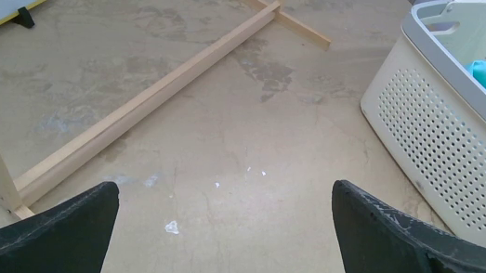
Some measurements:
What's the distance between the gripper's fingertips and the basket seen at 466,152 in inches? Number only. 17.1
